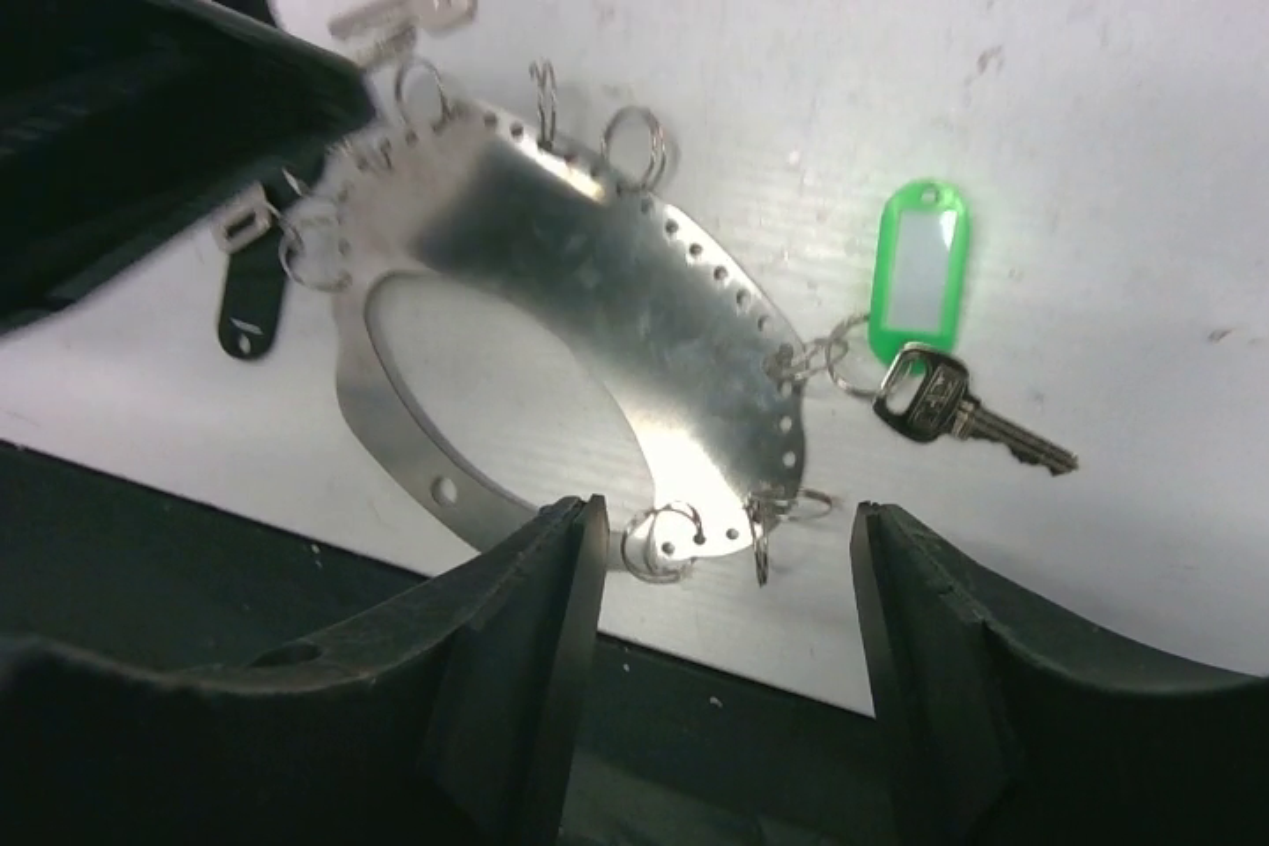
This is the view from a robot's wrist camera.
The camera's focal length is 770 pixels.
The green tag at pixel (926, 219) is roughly 2.1 cm across.
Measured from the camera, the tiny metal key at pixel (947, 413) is 19.8 cm away.
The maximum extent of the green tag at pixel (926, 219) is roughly 4.0 cm.
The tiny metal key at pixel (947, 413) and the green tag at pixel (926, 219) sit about 4.9 cm from each other.
